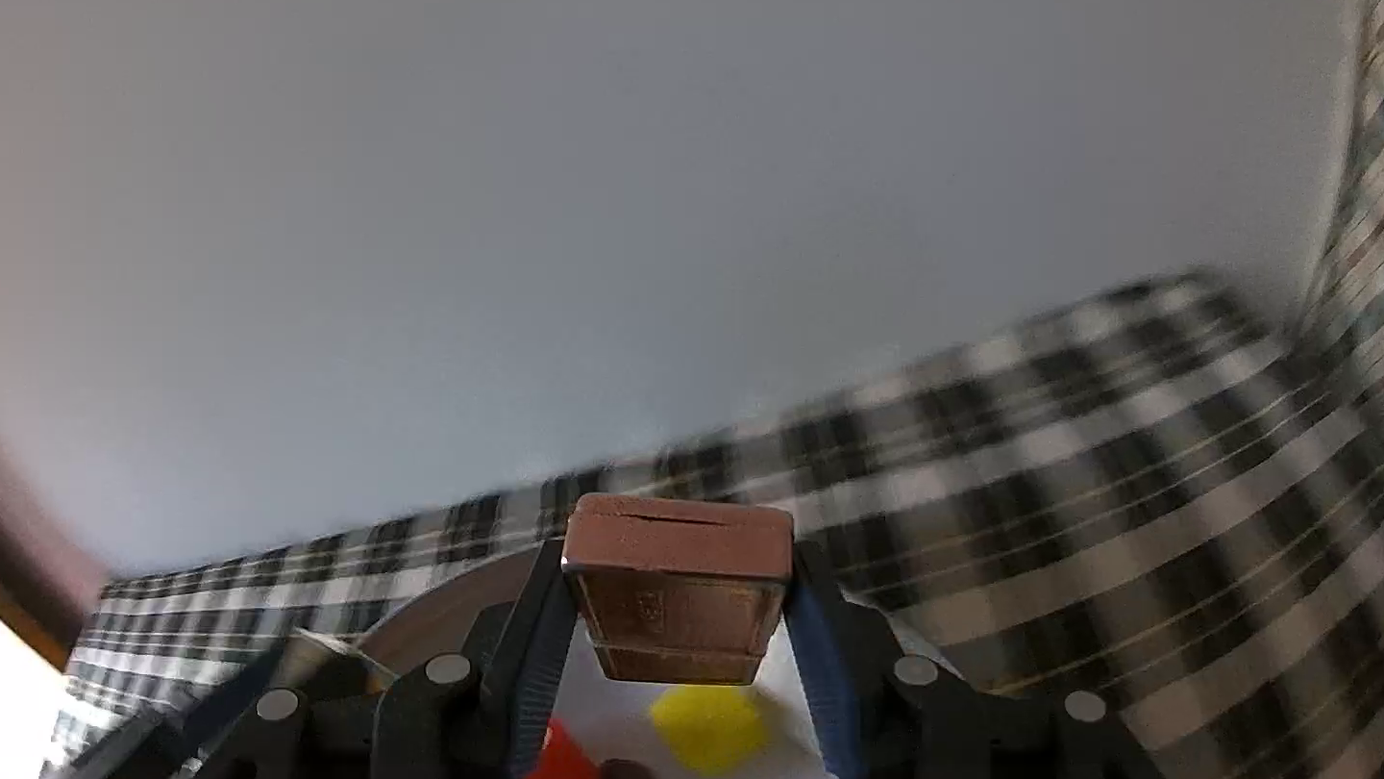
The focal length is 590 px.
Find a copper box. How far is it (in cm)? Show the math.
Pixel: (678, 585)
Endpoints: (570, 583), (782, 600)
Span in pixels = √((782 - 570)² + (600 - 583)²) = 213 px
True span ≈ 3.9 cm
Depth = focal length · true span / span in pixels = 590 · 3.9 / 213 = 10.8 cm
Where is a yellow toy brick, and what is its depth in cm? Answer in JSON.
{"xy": [715, 728], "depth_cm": 17.3}
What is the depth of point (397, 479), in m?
0.343
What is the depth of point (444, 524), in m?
0.344
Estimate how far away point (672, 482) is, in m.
0.308
